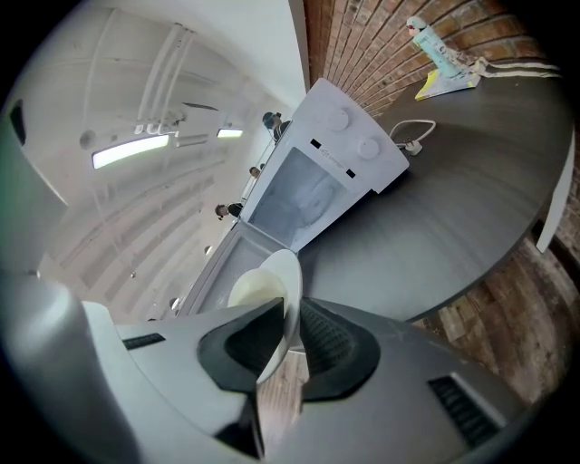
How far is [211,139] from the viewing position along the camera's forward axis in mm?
2506

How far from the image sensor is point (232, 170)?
4.710 m

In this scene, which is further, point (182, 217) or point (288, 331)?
point (182, 217)

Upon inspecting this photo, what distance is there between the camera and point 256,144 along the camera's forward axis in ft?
13.731

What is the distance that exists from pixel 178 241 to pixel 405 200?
5.956m

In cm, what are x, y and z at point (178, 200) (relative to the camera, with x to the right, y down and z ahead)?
(-351.5, -91.5, 344.6)

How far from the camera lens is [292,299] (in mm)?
109

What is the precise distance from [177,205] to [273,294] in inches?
196.97

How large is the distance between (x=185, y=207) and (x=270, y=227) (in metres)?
5.083

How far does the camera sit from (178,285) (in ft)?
13.630

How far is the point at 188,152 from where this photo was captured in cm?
275.8

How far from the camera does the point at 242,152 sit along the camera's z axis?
4.376 metres

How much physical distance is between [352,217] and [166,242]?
5474mm

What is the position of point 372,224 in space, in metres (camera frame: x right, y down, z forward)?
(0.173, -0.013, 0.272)

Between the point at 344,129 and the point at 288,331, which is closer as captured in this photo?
the point at 288,331

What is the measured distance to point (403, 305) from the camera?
0.136 m

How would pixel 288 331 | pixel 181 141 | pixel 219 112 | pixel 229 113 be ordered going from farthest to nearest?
pixel 229 113 → pixel 219 112 → pixel 181 141 → pixel 288 331
